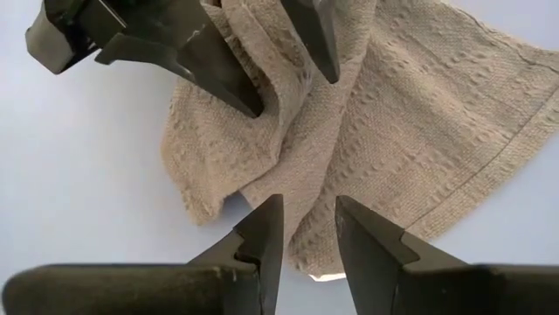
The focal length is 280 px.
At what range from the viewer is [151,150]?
238 millimetres

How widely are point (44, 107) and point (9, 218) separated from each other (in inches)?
4.26

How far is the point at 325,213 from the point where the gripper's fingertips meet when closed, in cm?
8.3

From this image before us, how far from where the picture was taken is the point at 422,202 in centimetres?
17.8

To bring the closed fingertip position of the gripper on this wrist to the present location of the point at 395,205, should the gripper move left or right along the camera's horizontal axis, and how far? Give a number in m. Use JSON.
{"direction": "right", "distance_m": 0.063}

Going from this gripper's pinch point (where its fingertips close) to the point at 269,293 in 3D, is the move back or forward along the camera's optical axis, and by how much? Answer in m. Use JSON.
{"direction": "back", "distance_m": 0.037}

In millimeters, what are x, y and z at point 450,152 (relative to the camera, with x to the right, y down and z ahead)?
(110, -4, 182)

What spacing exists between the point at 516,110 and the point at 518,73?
27 millimetres

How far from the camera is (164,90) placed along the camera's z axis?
0.251m

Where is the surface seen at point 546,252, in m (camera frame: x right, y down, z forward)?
(0.150, 0.053, 0.158)

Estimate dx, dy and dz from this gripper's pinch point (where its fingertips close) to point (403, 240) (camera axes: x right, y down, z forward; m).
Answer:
(0.020, 0.001, -0.040)

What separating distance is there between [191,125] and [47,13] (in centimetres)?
8.7

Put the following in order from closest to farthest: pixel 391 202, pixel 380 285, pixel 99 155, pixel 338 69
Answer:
1. pixel 380 285
2. pixel 338 69
3. pixel 391 202
4. pixel 99 155

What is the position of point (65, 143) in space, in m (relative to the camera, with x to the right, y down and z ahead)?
(-0.201, -0.015, 0.260)

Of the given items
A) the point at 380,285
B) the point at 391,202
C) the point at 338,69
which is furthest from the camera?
the point at 391,202

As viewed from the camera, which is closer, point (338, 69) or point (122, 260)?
point (338, 69)

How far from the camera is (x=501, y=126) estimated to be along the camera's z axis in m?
0.181

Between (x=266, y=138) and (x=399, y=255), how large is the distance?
116 mm

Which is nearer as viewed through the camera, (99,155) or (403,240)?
(403,240)

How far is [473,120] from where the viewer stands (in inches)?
7.29

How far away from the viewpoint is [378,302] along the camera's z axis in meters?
0.068

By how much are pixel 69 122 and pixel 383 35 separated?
0.948ft

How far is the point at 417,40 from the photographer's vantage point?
0.671 feet

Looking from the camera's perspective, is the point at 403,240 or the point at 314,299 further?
the point at 314,299

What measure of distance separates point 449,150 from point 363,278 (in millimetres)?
142

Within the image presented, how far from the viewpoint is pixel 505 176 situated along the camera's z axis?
0.566 ft

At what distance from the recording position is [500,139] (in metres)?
0.178
